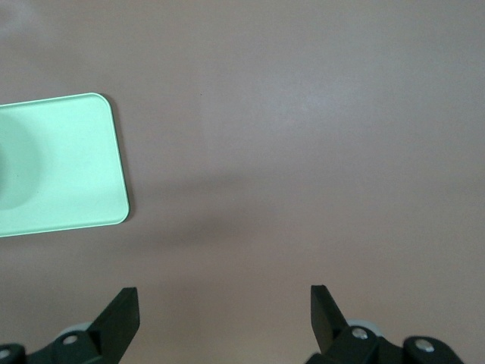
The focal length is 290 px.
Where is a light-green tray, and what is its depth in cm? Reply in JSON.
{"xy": [63, 181], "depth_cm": 60.1}
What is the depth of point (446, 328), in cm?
61.8
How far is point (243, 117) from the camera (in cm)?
56.6
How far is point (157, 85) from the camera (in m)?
0.564
